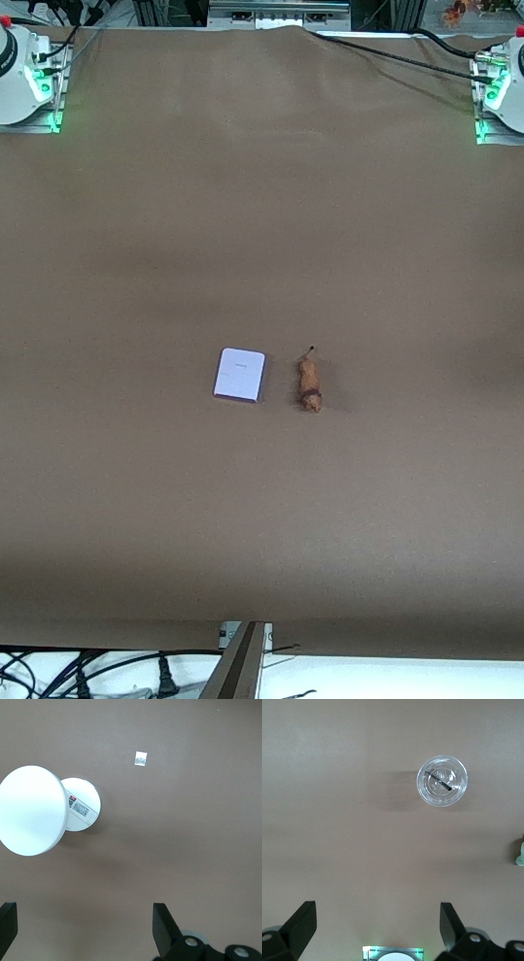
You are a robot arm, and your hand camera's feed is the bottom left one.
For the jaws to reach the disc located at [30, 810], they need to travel 8 cm to the left, 6 cm up and 13 cm forward.
